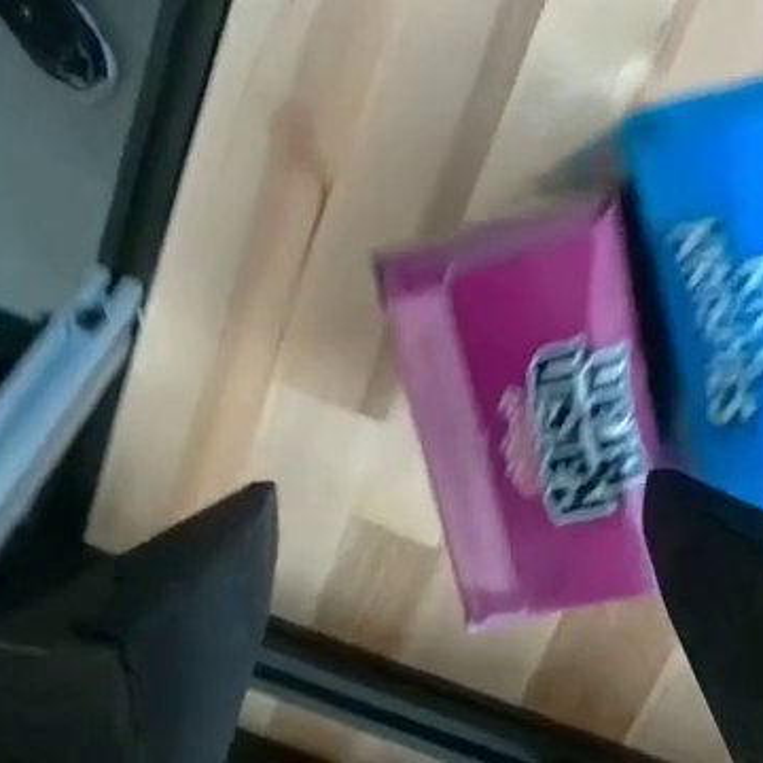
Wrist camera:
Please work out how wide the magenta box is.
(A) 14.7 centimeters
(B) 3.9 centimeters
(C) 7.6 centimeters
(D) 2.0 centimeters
B
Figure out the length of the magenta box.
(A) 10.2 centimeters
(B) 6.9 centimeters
B
